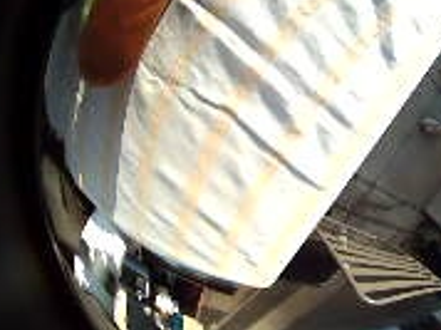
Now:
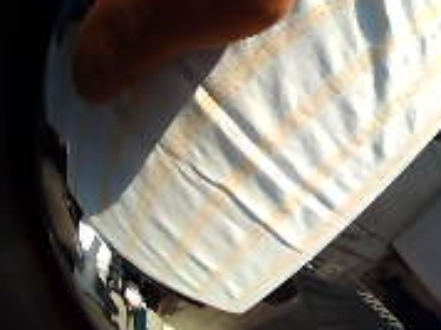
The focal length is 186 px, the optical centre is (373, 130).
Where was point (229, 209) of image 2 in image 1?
[235, 138]
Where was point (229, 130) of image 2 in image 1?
[228, 40]
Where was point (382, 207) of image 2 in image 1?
[408, 171]
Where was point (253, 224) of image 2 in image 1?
[264, 155]
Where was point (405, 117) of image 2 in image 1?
[409, 18]
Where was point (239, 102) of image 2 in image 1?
[236, 11]
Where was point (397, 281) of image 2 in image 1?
[434, 245]
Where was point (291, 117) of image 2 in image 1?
[290, 19]
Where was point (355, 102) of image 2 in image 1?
[354, 2]
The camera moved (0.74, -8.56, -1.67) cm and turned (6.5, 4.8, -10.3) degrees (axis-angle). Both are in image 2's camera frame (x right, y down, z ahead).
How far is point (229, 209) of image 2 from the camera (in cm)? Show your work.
Same point in image 1: (235, 138)
Lens distortion: too large to triangulate
Depth ≈ 15.6 cm
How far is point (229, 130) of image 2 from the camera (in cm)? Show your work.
Same point in image 1: (228, 40)
Lens distortion: too large to triangulate
Depth ≈ 14.1 cm
